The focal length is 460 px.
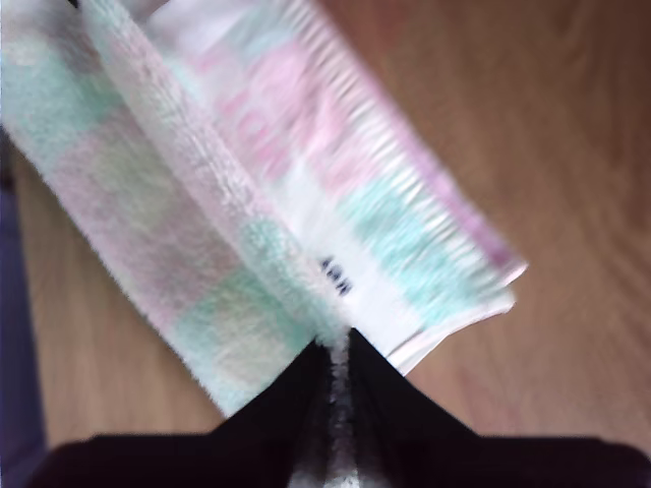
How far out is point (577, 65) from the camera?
23.6cm

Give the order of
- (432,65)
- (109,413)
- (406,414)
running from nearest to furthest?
1. (406,414)
2. (109,413)
3. (432,65)

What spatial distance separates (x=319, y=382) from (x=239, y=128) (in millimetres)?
140

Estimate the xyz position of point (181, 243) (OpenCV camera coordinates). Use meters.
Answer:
(-0.064, -0.001, 0.196)

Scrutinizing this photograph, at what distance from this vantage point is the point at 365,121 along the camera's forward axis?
21.5 cm

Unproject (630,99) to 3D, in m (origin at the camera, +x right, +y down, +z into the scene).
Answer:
(0.153, -0.076, 0.238)

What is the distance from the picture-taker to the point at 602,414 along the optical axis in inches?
8.50

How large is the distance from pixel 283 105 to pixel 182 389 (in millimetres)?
132

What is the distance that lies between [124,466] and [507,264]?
198 mm

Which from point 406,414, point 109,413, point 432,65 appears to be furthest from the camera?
point 432,65

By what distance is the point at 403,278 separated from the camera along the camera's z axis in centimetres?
20.7

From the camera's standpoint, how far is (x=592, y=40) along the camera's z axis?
23.9cm

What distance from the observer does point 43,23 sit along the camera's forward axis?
197mm

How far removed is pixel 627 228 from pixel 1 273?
286 millimetres

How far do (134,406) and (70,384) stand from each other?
2.7 centimetres

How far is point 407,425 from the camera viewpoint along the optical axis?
8.1 centimetres

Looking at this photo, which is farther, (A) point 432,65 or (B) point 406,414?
(A) point 432,65

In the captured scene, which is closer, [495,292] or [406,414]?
[406,414]

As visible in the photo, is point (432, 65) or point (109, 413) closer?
point (109, 413)

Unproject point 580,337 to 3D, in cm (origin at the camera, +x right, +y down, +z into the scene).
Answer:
(11.7, 4.3, 21.9)

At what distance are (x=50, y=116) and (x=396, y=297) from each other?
0.553 ft

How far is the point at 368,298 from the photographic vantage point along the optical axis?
7.95 inches

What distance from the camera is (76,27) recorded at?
195mm
